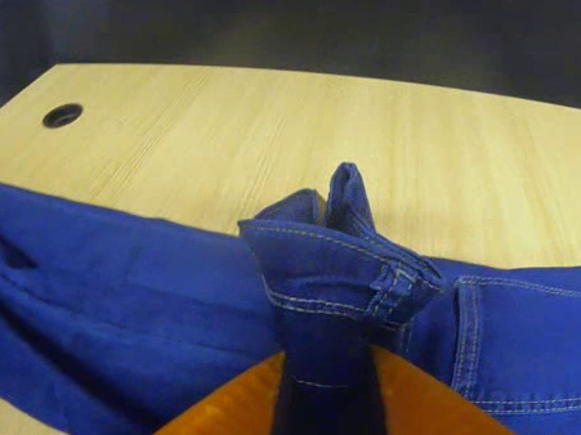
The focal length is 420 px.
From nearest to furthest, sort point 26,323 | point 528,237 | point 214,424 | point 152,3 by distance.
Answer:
1. point 214,424
2. point 26,323
3. point 528,237
4. point 152,3

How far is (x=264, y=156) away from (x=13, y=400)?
312 millimetres

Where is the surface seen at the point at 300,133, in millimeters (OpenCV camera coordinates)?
(10, -95, 404)

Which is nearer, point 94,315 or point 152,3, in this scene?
point 94,315

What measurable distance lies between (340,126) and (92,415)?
35.8 cm

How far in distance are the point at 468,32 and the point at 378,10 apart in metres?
0.105

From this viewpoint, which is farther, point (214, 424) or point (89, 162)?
point (89, 162)

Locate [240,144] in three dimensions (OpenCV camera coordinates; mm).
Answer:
(-50, -80, 396)

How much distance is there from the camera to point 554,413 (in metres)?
0.143

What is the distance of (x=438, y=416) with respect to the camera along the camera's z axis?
94 mm

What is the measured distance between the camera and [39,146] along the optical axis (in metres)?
0.411

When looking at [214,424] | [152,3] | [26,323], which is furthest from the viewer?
[152,3]

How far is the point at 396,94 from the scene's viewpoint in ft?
1.459

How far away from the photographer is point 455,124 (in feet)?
1.331

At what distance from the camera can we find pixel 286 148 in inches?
15.32

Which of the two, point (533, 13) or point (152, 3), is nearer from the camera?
point (533, 13)

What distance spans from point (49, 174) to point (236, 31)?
28.7 centimetres

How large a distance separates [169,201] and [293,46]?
261 millimetres

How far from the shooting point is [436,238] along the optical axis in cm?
31.3

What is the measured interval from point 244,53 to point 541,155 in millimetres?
375

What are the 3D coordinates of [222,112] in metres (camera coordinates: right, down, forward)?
(-0.076, -0.128, 0.433)

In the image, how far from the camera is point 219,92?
460 mm

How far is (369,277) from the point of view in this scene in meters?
0.149
